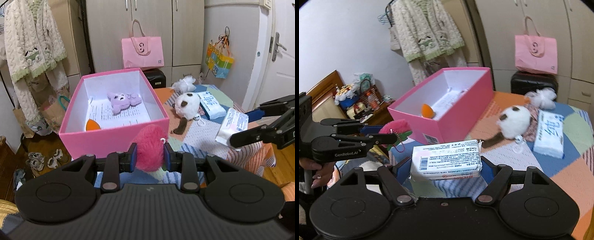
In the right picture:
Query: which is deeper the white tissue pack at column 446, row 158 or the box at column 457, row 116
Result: box
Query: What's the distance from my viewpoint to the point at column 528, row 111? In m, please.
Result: 0.267
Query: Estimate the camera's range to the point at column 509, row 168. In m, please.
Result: 0.090
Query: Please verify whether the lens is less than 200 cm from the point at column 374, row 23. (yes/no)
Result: yes
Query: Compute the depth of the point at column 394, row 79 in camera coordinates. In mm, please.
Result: 1483
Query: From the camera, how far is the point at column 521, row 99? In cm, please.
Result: 40.5
